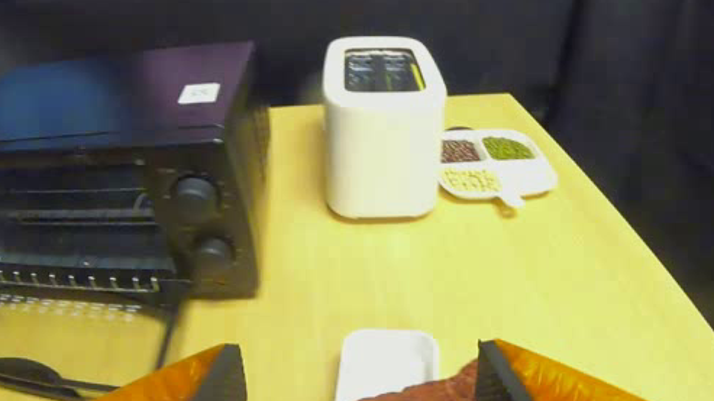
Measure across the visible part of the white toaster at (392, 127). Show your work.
Physical span ≈ 11.4 cm
Opposite edges: (326, 127), (442, 127)
Apparent span = 442 - 326 = 116 px
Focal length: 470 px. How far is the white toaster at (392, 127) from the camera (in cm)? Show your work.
Distance from the camera = focal length * physical span / apparent span = 470 * 11.4 / 116 = 46.2 cm
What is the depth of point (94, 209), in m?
0.461
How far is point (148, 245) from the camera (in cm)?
44.1
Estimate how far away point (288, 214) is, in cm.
53.1
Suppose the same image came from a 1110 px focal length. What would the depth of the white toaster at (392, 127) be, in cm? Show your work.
Distance from the camera = focal length * physical span / apparent span = 1110 * 11.4 / 116 = 109.1 cm
